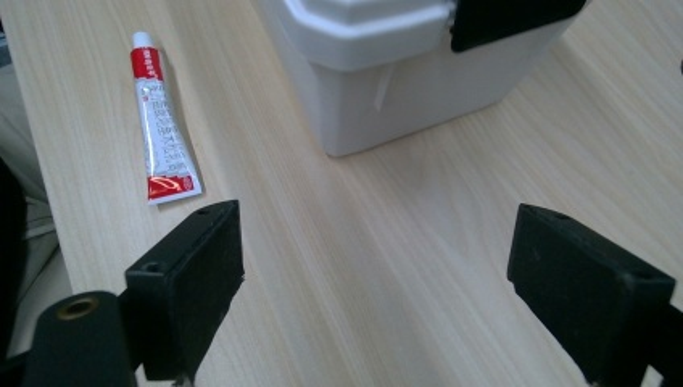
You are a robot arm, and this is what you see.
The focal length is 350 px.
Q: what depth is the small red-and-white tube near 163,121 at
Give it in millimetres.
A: 241
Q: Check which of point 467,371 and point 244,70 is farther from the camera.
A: point 244,70
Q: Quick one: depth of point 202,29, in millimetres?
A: 285
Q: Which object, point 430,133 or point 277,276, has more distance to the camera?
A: point 430,133
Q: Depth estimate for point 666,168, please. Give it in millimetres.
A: 271
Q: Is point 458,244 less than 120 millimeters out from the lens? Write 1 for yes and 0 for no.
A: 0
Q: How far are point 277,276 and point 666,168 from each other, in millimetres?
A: 307
